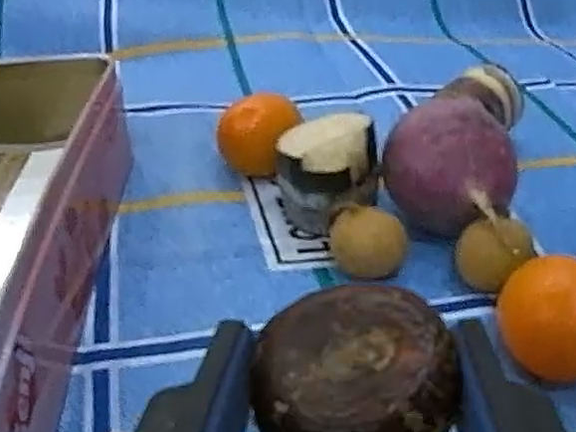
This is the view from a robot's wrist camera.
If the purple fruit at pixel column 447, row 152 tows the dark brown-purple round fruit at pixel column 358, row 367 behind it, which way is the pair heading in the image, right or left? Answer: right
Which thirds line would the purple fruit at pixel column 447, row 152 have to cross the centre of the frame to reach: left or right? Answer: left
